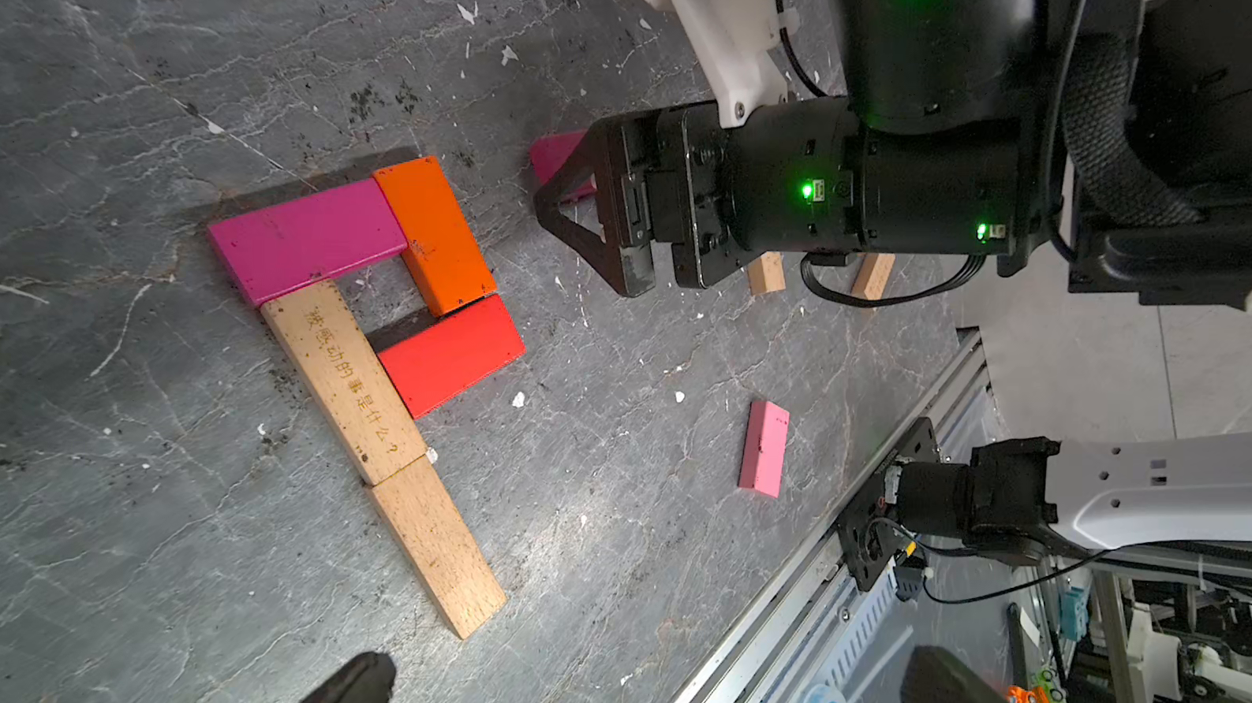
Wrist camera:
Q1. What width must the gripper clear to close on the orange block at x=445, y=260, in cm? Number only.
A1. 2.7

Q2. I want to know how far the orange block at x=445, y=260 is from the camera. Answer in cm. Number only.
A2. 23.4

